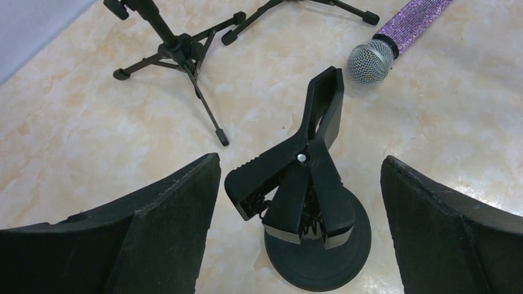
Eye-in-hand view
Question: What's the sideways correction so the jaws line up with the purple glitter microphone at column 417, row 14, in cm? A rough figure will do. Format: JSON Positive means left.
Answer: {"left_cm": -15}

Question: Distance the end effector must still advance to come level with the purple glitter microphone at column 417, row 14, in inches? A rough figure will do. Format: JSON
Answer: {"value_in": 10}

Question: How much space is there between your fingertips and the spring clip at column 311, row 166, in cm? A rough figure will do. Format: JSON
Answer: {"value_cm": 3}

